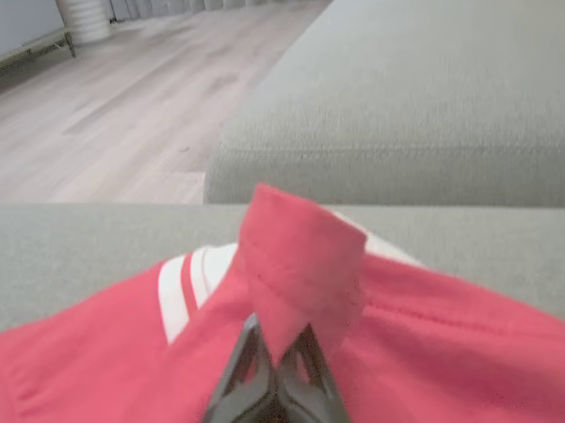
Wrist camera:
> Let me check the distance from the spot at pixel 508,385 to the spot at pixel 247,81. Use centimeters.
193.6cm.
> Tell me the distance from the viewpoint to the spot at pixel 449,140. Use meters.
0.455m.
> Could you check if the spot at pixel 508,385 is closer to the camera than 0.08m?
No.
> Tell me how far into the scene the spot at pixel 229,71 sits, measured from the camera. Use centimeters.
213.0cm.
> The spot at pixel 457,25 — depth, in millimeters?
674mm.
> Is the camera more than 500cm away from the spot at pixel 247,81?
No.
